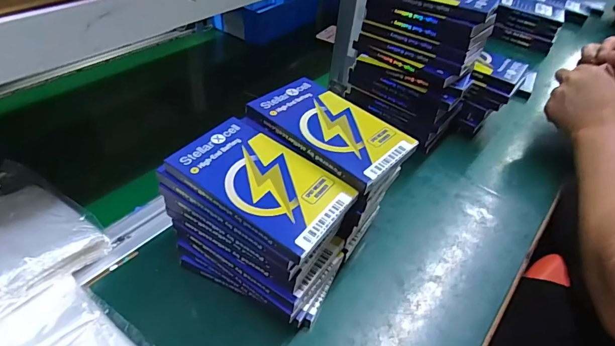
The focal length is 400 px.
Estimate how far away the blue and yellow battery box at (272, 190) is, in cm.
31.1
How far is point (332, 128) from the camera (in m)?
0.342
